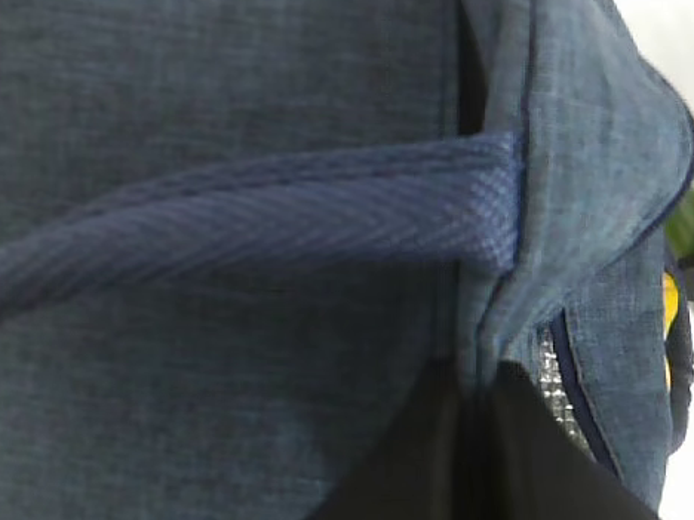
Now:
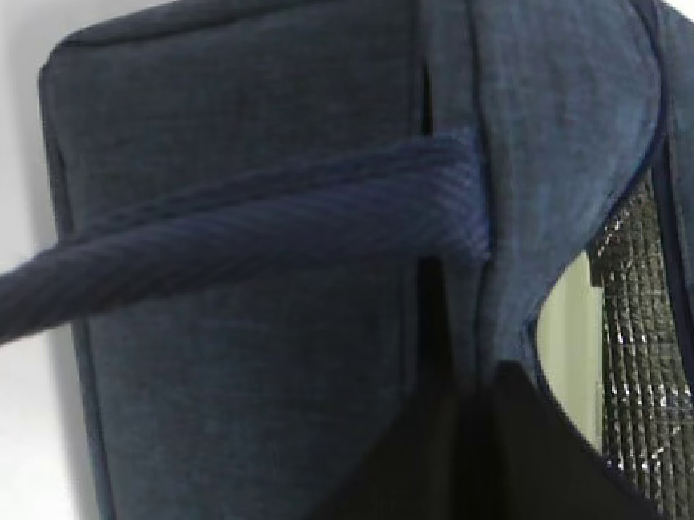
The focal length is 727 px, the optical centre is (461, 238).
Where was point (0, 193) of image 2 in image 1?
out of view
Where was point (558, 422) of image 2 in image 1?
on the gripper
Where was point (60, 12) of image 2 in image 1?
out of view
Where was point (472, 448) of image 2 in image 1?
on the gripper
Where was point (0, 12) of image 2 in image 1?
out of view
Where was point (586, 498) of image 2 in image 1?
on the gripper
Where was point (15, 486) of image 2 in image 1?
out of view
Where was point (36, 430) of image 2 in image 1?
out of view
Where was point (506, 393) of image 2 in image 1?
on the gripper
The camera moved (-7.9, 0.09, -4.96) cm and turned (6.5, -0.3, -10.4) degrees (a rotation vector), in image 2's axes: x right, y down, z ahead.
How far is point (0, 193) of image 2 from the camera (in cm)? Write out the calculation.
Same point in image 1: out of view, so can't triangulate
Depth ≈ 25.3 cm
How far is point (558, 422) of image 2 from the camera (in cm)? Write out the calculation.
Same point in image 1: it moves with the camera, so can't triangulate
Depth ≈ 9.6 cm
